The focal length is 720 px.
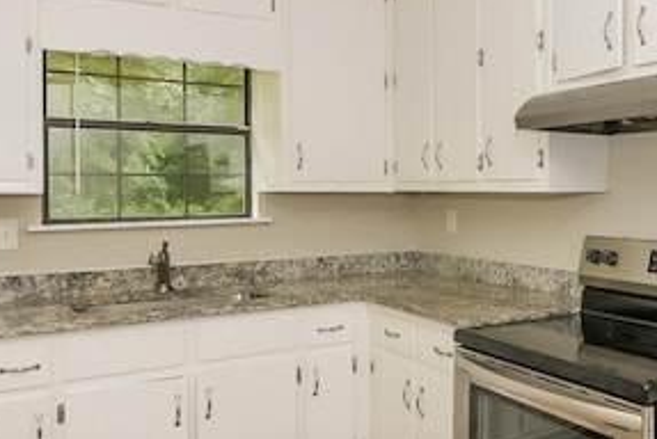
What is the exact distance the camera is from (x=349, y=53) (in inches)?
133

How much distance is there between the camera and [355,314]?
3.11 meters

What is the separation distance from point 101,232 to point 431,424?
1630 mm

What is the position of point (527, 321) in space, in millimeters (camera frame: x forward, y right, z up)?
(2376, 685, -349)

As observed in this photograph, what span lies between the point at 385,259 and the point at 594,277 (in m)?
1.49

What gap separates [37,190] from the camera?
9.30 feet

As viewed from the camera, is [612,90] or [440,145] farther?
[440,145]

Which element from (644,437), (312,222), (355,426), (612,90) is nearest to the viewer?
(644,437)

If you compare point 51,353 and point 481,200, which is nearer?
point 51,353

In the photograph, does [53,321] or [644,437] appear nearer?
[644,437]

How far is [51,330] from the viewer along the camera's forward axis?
2589mm

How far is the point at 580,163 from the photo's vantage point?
2532mm

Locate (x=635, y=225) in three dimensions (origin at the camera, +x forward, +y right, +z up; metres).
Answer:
(2.45, 1.11, -0.02)

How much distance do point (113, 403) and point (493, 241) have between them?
5.59 feet

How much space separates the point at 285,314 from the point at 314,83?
3.51ft

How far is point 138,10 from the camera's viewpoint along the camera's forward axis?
2972 millimetres

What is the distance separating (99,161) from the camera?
330 centimetres

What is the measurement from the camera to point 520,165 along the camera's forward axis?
2.57 m

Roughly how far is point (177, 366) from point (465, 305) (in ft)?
3.64

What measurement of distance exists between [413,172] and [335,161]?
1.21ft

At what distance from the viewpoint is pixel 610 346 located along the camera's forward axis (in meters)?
2.00

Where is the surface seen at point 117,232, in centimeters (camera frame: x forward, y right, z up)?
(329, -89, -5)

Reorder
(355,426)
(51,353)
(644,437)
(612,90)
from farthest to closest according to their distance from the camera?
1. (355,426)
2. (51,353)
3. (612,90)
4. (644,437)
